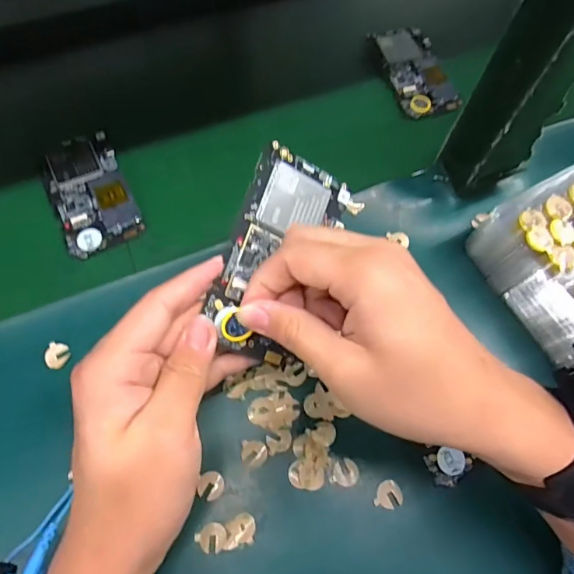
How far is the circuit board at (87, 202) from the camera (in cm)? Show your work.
Edge pixels: (66, 141), (110, 247)
Physical size ≈ 10.2 cm
Size in pixels = sqrt((110 - 66)^2 + (247 - 141)^2) = 115 px
Focal length ≈ 440 px
Distance = focal length * physical size / size in pixels = 440 * 10.2 / 115 = 39.0 cm
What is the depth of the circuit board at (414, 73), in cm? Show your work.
Edge pixels: (397, 29), (435, 114)
Physical size ≈ 10.0 cm
Size in pixels = sqrt((435 - 397)^2 + (114 - 29)^2) = 93 px
Distance = focal length * physical size / size in pixels = 440 * 10.0 / 93 = 47.3 cm
